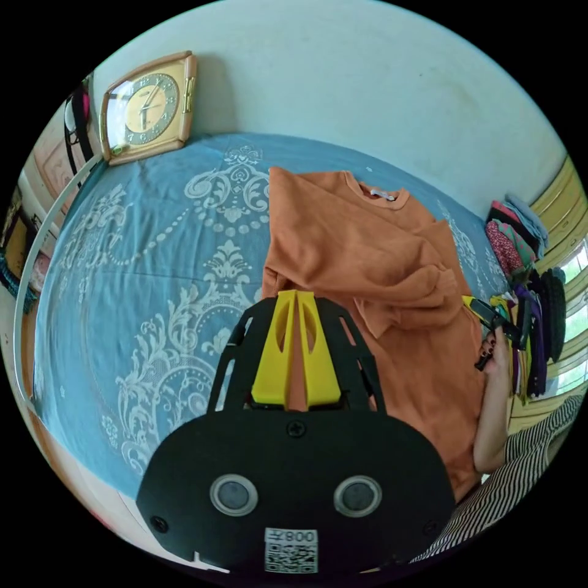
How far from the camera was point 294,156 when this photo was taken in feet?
1.41

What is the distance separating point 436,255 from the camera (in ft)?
1.20

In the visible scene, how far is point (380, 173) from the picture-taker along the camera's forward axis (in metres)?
0.48

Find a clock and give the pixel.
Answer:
(147, 109)

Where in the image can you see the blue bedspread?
(122,257)

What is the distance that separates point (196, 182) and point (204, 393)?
48.2 centimetres

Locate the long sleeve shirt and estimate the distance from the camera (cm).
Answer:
(367,257), 33.0 cm

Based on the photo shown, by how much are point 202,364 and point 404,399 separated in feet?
1.17

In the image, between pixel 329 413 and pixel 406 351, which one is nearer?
pixel 329 413

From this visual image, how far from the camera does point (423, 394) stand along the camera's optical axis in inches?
10.12

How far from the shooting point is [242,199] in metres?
0.34

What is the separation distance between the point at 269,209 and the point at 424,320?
1.310ft

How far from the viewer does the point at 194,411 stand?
0.20 meters

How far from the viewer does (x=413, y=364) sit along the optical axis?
277 mm

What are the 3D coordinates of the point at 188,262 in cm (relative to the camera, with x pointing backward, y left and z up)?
(-27.6, 20.1, 7.0)

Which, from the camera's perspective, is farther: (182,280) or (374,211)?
(374,211)

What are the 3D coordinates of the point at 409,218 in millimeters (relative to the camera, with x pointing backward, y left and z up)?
(-408, -330, 239)

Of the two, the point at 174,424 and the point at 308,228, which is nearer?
the point at 174,424

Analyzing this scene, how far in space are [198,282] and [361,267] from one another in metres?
0.30

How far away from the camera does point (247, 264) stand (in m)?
0.30
